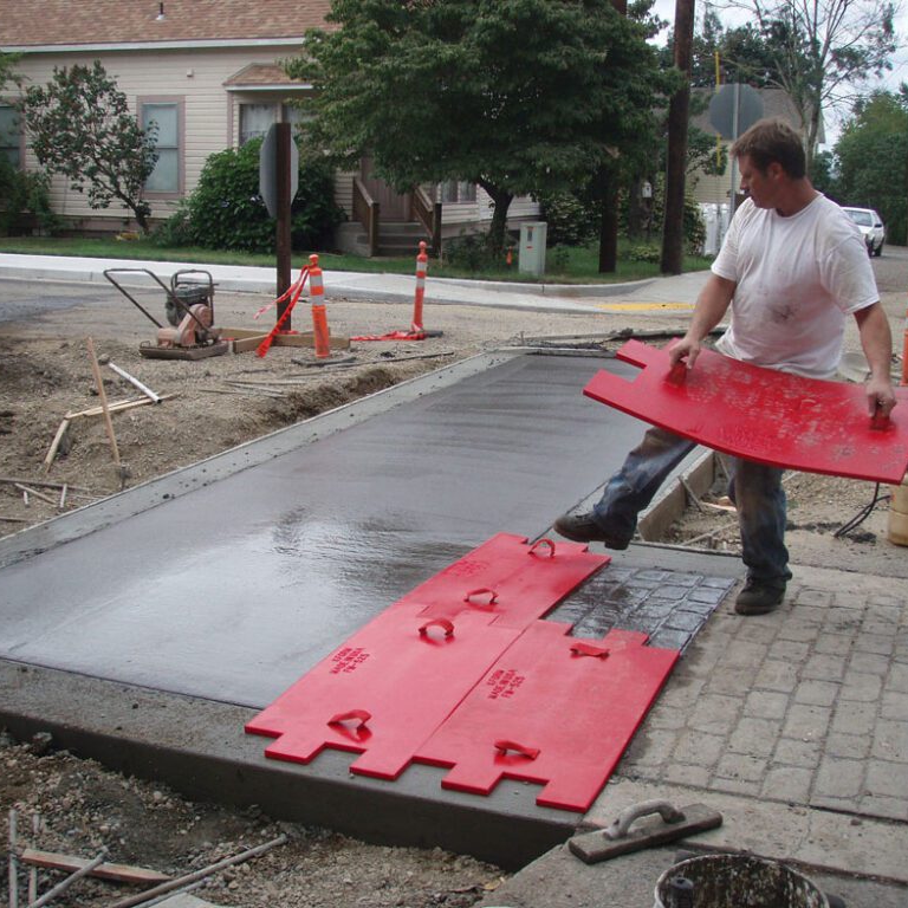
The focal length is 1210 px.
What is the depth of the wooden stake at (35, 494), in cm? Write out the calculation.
Edge pixels: (13, 484), (61, 504)
Physical span: about 30.6 cm
Apparent span = sqrt((61 - 13)^2 + (504 - 484)^2) = 52 px
Depth = focal length * physical span / apparent span = 1210 * 30.6 / 52 = 712.0 cm
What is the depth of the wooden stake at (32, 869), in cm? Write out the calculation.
Edge pixels: (32, 813), (28, 907)
Physical span: about 26.4 cm
Apparent span = sqrt((32 - 28)^2 + (907 - 813)^2) = 94 px
Depth = focal length * physical span / apparent span = 1210 * 26.4 / 94 = 339.8 cm
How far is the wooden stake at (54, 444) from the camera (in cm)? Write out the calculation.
Edge pixels: (68, 417), (45, 470)
Physical span: about 38.1 cm
Apparent span = sqrt((68 - 45)^2 + (470 - 417)^2) = 58 px
Depth = focal length * physical span / apparent span = 1210 * 38.1 / 58 = 794.8 cm
